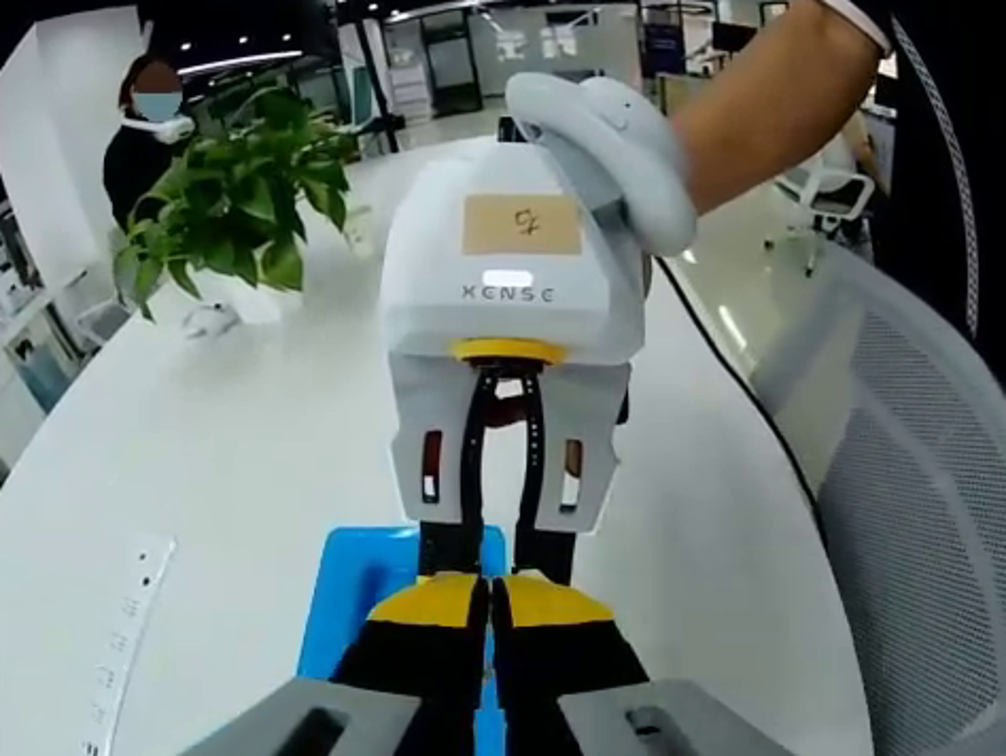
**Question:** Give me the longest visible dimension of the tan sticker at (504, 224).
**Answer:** 2.5 cm.

